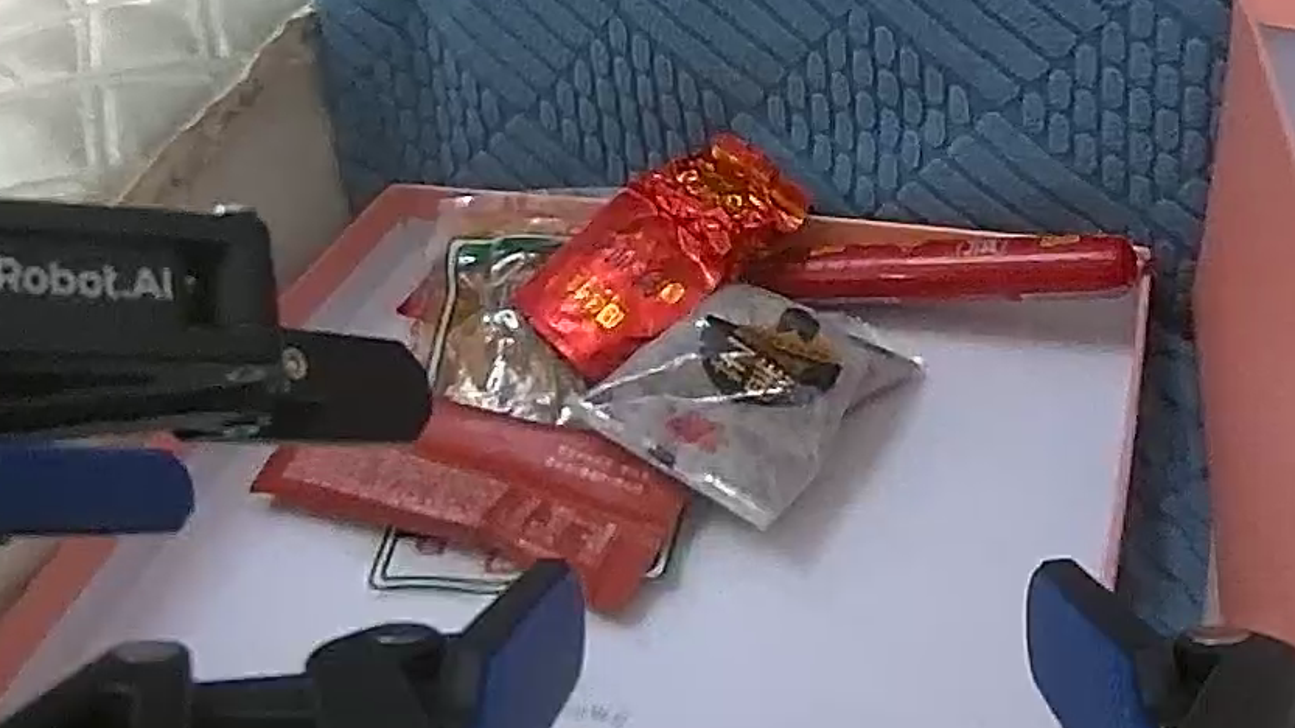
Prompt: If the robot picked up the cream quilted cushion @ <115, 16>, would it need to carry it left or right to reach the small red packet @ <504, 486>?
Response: right

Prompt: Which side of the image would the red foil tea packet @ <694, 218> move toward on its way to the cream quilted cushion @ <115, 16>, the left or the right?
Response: left

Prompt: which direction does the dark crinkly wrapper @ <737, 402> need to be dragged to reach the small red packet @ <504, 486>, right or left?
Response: left

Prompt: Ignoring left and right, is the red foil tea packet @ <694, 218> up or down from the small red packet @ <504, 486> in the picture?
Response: up

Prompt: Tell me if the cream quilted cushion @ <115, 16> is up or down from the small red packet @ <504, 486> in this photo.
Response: up

